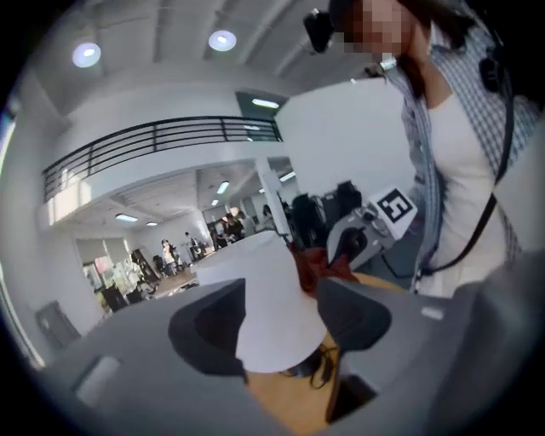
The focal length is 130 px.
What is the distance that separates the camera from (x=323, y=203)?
2040 millimetres

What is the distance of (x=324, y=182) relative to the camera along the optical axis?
97.34 inches

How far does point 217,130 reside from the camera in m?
2.357

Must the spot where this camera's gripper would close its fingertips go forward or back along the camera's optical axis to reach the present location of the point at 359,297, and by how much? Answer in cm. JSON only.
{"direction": "back", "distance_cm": 6.1}

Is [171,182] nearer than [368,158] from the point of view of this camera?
No

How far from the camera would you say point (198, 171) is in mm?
2484

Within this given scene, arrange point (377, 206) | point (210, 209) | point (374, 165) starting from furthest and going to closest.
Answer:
point (210, 209) → point (374, 165) → point (377, 206)

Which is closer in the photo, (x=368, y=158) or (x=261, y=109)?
(x=368, y=158)

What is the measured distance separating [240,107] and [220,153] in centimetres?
185.2

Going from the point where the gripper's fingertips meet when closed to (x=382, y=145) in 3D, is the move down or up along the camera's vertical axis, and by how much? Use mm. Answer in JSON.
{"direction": "up", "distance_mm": 1081}

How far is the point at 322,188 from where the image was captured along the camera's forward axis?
2.576 meters

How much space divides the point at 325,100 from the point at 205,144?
7.868 feet

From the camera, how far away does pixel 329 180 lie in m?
2.353

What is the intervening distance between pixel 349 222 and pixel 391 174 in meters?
2.047

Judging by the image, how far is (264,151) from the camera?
2.774 m

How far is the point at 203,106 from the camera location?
2.160m

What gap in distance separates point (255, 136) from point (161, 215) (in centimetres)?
440.4

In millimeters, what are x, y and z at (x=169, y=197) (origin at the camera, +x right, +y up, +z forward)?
(-3052, 527, 2972)

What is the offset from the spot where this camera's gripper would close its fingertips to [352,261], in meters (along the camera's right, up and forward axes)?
(0.118, -0.023, 0.081)

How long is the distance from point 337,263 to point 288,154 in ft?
10.987

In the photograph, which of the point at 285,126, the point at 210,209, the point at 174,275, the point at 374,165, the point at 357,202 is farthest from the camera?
the point at 210,209

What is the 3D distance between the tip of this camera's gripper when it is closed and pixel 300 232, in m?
1.638

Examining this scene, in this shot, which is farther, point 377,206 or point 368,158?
point 368,158

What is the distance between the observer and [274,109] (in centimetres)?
343.0

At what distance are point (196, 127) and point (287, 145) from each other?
2.149m

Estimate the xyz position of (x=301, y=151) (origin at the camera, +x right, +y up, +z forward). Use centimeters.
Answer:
(55.9, 147.8, 267.5)

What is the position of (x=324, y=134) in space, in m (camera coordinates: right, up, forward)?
(0.895, 1.549, 2.076)
